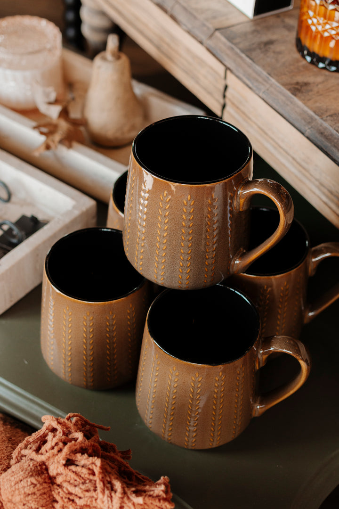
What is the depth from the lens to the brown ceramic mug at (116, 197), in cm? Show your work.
Opposite edges: (126, 171), (121, 230)
True size across the line of sight: about 5.8 cm
Size in the image = sqrt((126 - 121)^2 + (230 - 171)^2) = 59 px
Focal length: about 530 px
Depth = focal length * true size / size in the image = 530 * 5.8 / 59 = 52.1 cm
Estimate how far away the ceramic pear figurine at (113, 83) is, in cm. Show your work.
Opposite edges: (108, 35), (137, 134)
True size across the line of sight: about 14.4 cm
Size in the image = sqrt((137 - 108)^2 + (134 - 35)^2) = 103 px
Depth = focal length * true size / size in the image = 530 * 14.4 / 103 = 74.1 cm
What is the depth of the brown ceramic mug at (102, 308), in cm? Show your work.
Opposite edges: (95, 227), (95, 389)
True size across the line of sight: about 13.9 cm
Size in the image = 389 - 227 = 162 px
Depth = focal length * true size / size in the image = 530 * 13.9 / 162 = 45.5 cm
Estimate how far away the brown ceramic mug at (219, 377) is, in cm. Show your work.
Opposite edges: (138, 366), (310, 366)
True size across the line of sight: about 13.4 cm
Size in the image = 310 - 138 = 172 px
Depth = focal length * true size / size in the image = 530 * 13.4 / 172 = 41.3 cm
